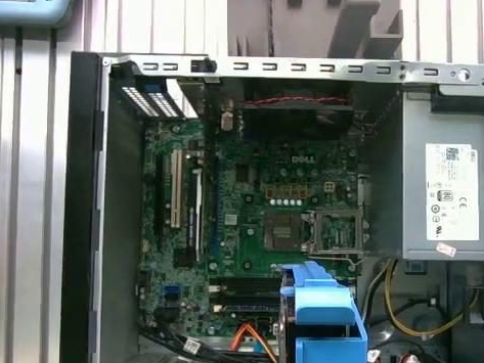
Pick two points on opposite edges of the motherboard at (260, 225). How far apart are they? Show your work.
Physical size: about 24.6 cm
Opposite edges: (142, 219), (363, 232)
Size in pixels = sqrt((363 - 142)^2 + (232 - 219)^2) = 221 px
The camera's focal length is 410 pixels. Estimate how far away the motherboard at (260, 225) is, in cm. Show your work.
Depth = focal length * physical size / size in pixels = 410 * 24.6 / 221 = 45.6 cm
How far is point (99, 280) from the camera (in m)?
0.30
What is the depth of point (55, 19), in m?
0.45
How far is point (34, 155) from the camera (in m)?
0.47
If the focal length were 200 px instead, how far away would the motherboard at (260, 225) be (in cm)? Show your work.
Depth = focal length * physical size / size in pixels = 200 * 24.6 / 221 = 22.3 cm
